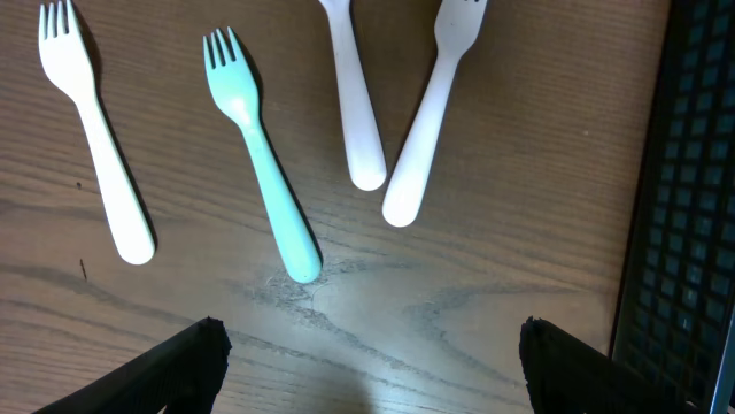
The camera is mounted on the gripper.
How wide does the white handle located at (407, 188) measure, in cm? 1.7 cm
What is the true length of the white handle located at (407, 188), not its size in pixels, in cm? Looks like 10.4 cm.
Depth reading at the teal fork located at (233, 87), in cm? The teal fork located at (233, 87) sits about 21.2 cm away.
